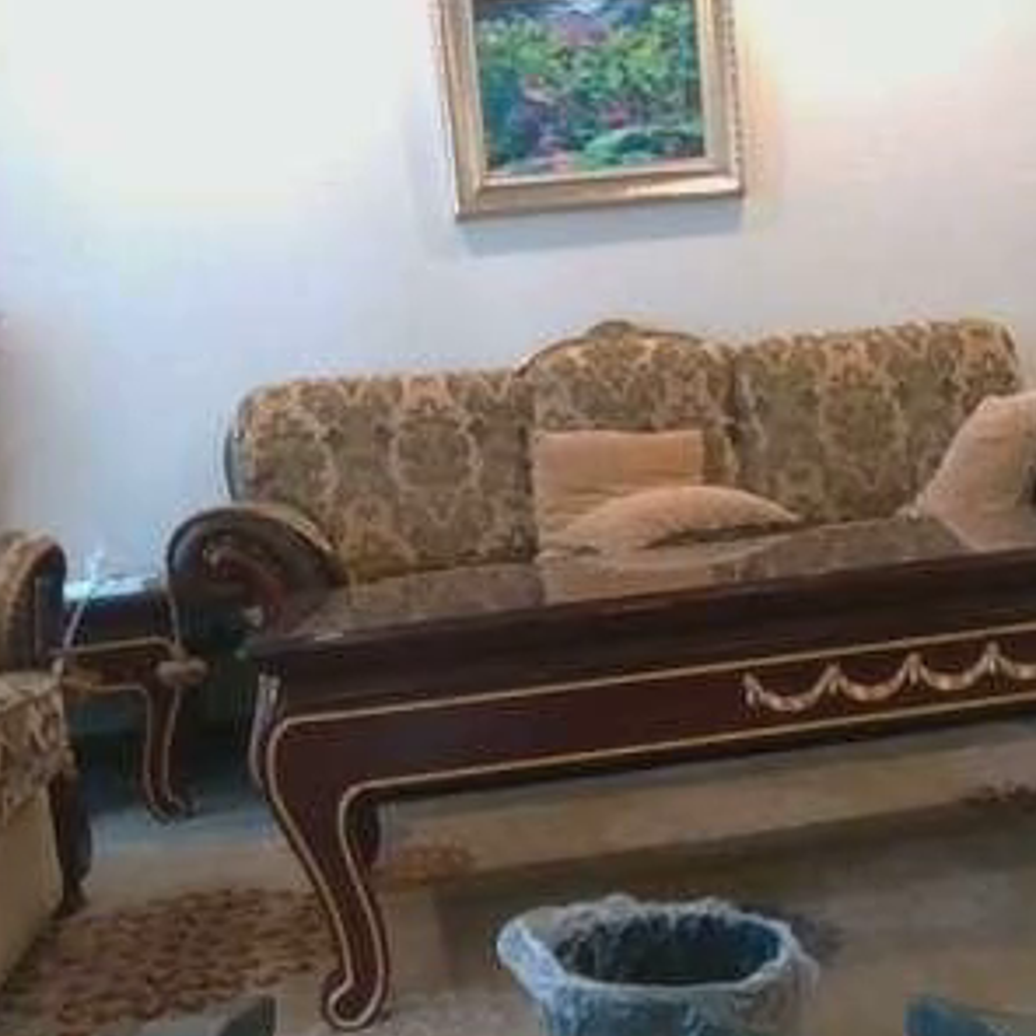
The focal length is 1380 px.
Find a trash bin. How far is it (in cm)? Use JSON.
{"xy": [670, 1002], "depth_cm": 108.1}
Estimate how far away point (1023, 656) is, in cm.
181.4
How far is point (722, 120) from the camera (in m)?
3.736
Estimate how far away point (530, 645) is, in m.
1.718
